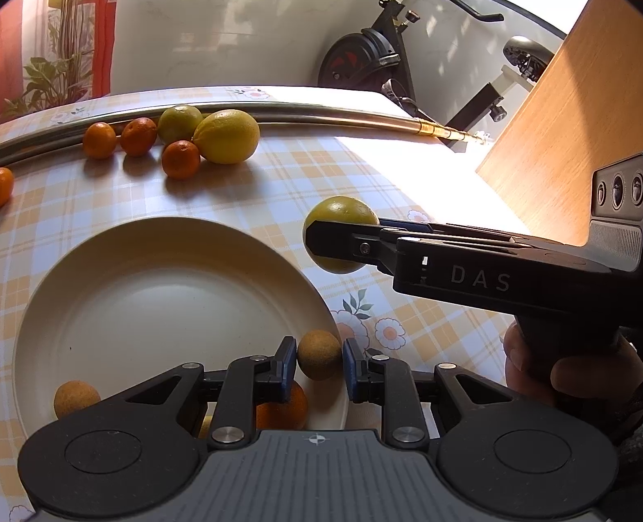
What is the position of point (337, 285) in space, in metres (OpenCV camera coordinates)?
(0.013, 0.019, 0.238)

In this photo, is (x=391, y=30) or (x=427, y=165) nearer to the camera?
(x=427, y=165)

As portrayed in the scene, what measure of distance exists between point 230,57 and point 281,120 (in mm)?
1160

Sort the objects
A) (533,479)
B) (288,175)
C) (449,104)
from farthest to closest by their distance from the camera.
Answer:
(449,104) → (288,175) → (533,479)

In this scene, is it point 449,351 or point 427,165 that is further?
point 427,165

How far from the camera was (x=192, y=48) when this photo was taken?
1.014 meters

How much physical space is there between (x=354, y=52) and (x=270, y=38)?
41.2 centimetres

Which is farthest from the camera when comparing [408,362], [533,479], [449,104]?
[449,104]

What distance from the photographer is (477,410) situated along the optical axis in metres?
0.063

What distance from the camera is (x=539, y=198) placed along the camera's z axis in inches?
17.06

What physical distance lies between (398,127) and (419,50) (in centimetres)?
104.4

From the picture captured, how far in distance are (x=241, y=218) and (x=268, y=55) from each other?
137.7 centimetres

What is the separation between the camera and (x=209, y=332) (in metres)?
0.178

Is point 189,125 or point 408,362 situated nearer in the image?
point 408,362

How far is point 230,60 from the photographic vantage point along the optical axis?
3.813ft

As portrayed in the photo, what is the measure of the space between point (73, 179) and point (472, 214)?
0.480m

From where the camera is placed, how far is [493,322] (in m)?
0.270

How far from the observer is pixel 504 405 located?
6.3 cm

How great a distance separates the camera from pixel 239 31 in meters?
1.053

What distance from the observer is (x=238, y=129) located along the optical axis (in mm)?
254

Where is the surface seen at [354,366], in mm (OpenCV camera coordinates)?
(12, 39, 108)

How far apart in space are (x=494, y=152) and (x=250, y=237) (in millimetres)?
513

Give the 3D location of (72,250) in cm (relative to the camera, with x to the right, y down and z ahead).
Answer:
(-15.7, -0.8, 14.7)
